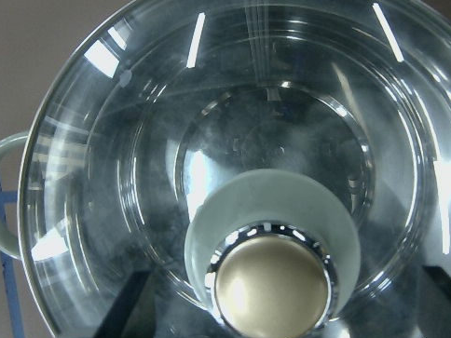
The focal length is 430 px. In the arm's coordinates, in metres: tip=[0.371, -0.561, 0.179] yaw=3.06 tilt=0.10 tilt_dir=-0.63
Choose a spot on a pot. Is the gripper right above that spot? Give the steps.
Pot: at (151, 169)
Spot straight below the gripper: (282, 278)
Error right in the picture ≈ -0.082 m
Error up in the picture ≈ 0.023 m
Picture right, in the arm's axes = (cos(yaw), sin(yaw)) = (cos(3.06), sin(3.06)) = (-0.997, 0.082)
Picture up, in the arm's axes = (-sin(yaw), cos(yaw)) = (-0.082, -0.997)
Move = error right × picture right + error up × picture up = -0.082 × (-0.997, 0.082) + 0.023 × (-0.082, -0.997) = (0.080, -0.030) m
New position = tip + move = (0.371, -0.561) + (0.080, -0.030) = (0.451, -0.591) m
Distance to move = √(0.080² + (-0.030)²) = 0.085 m
Lined up (within 0.02 m)? 0.085 ≥ 0.02, so no
